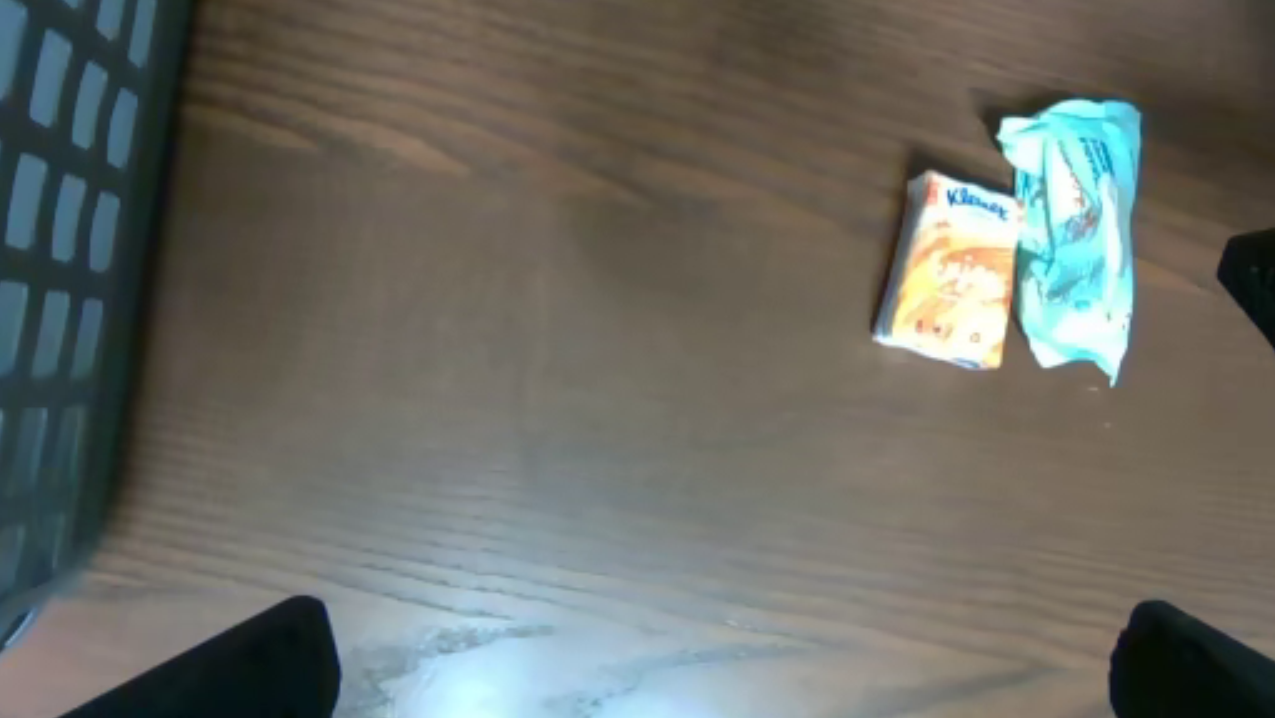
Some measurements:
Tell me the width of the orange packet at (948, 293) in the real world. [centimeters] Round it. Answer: About 5 cm.
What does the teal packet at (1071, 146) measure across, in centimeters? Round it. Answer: About 5 cm.
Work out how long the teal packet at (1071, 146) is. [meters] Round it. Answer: About 0.11 m.
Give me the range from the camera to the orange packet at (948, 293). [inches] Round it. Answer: About 13 in.
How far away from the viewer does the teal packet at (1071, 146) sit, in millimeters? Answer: About 337 mm.
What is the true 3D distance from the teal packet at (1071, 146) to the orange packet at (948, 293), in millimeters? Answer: About 82 mm.
